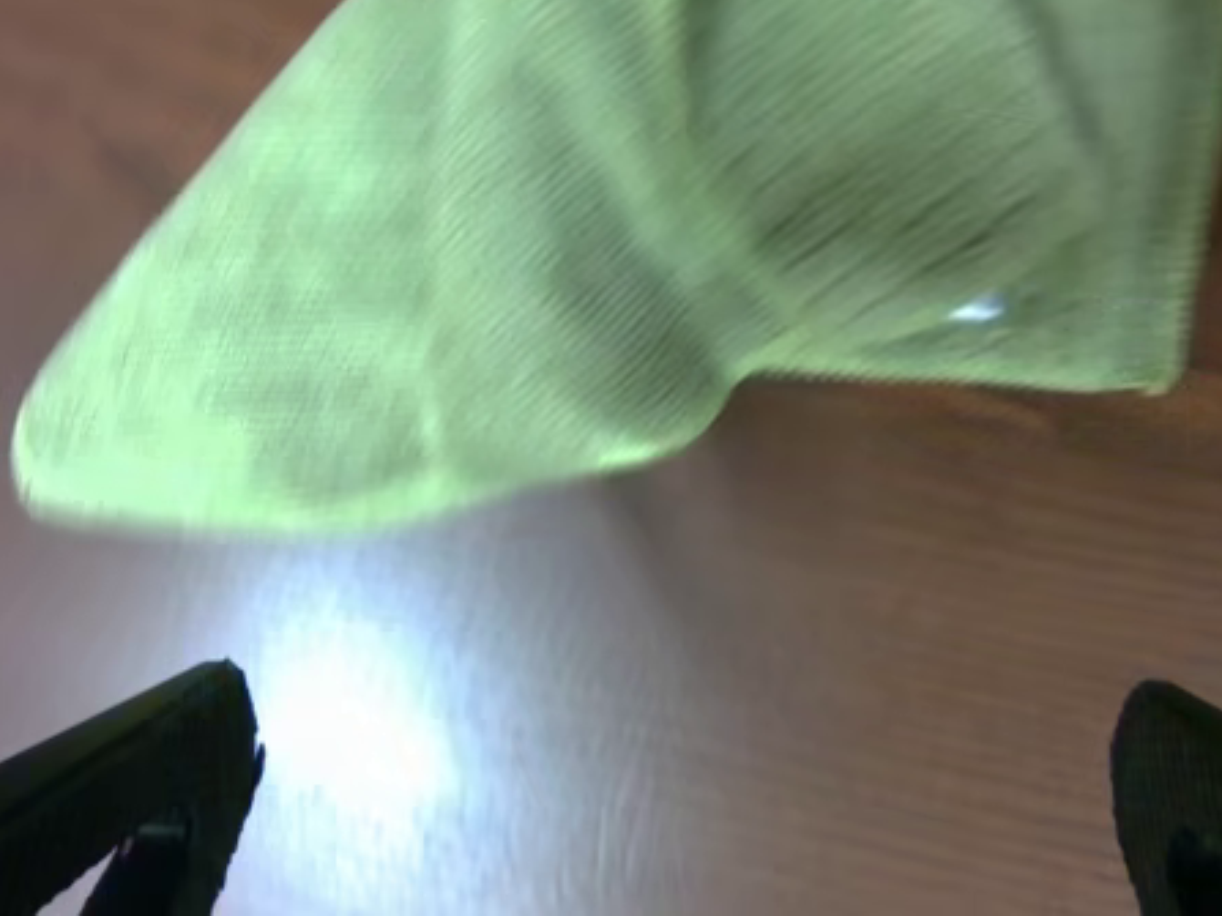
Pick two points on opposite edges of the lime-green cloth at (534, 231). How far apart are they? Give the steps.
Real size ≈ 20.8 cm
Endpoints: (151, 231), (1201, 231)
Size in the image = 1201 - 151 = 1050 px
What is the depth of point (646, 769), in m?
0.194
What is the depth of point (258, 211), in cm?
17.1
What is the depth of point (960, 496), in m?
0.187
